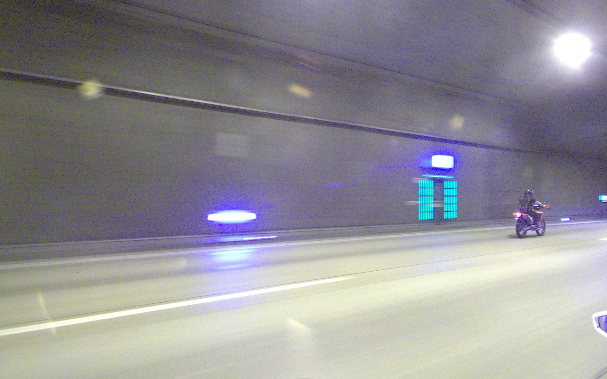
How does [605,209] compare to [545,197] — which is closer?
[545,197]

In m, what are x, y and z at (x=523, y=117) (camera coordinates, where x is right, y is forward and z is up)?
(13.41, 19.23, 4.38)

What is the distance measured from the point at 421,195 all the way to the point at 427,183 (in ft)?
2.20

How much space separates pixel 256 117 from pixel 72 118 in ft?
16.1

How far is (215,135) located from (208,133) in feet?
0.74

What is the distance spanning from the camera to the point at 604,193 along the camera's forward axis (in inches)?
1002

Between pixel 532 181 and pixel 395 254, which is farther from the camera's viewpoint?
pixel 532 181

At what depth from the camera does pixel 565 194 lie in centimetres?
2199

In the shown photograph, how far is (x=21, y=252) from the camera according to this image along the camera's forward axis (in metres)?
6.59

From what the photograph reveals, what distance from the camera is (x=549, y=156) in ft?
68.6

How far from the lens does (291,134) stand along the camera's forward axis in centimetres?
1088

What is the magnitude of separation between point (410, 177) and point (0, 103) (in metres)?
13.5

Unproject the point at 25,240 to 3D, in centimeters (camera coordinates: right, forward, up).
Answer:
(-652, 723, -110)

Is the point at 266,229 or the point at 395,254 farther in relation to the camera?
the point at 266,229

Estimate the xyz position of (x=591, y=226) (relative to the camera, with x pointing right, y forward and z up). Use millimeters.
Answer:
(13342, 14546, -1579)

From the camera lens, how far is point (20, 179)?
23.5ft

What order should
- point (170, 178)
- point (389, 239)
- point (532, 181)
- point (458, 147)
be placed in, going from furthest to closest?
point (532, 181) → point (458, 147) → point (389, 239) → point (170, 178)

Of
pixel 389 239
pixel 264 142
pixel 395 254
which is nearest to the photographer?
pixel 395 254

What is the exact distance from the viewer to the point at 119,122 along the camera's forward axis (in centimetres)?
819

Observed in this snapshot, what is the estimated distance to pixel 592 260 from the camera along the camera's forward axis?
7041mm

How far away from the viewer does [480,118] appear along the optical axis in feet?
55.0

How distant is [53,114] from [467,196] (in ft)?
55.3

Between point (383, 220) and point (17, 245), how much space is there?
11.6 metres
